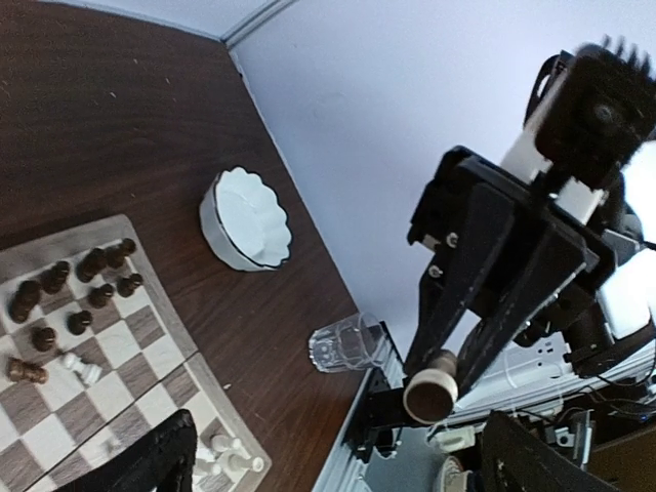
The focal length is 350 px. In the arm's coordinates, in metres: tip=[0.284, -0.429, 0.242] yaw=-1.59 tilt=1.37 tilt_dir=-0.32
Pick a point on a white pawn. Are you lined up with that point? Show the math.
White pawn: pixel (89, 373)
Where the gripper would land if it went straight down: (101, 447)
Gap right in the picture: about -0.029 m
Gap up in the picture: about 0.044 m
Picture right, in the arm's axes = (cos(yaw), sin(yaw)) = (cos(-1.59), sin(-1.59)) = (-0.019, -1.000)
Picture up, in the arm's axes = (-sin(yaw), cos(yaw)) = (1.000, -0.019)
Move = gap right * picture right + gap up * picture up = -0.029 * (-0.019, -1.000) + 0.044 * (1.000, -0.019) = (0.045, 0.028) m
Target = tip + move = (0.284, -0.429) + (0.045, 0.028) = (0.329, -0.401) m
Distance to move = sqrt(0.045^2 + 0.028^2) = 0.053 m
Lined up (within 0.02 m)? 0.053 >= 0.02, so no
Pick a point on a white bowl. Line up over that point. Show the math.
White bowl: pixel (247, 233)
Where the gripper would land if it went straight down: (101, 447)
Gap right in the picture: about 0.088 m
Gap up in the picture: about 0.311 m
Picture right, in the arm's axes = (cos(yaw), sin(yaw)) = (cos(-1.59), sin(-1.59)) = (-0.019, -1.000)
Picture up, in the arm's axes = (-sin(yaw), cos(yaw)) = (1.000, -0.019)
Move = gap right * picture right + gap up * picture up = 0.088 * (-0.019, -1.000) + 0.311 * (1.000, -0.019) = (0.309, -0.094) m
Target = tip + move = (0.284, -0.429) + (0.309, -0.094) = (0.593, -0.523) m
Distance to move = sqrt(0.309^2 + (-0.094)^2) = 0.323 m
Lined up before moving (within 0.02 m)? 0.323 >= 0.02, so no
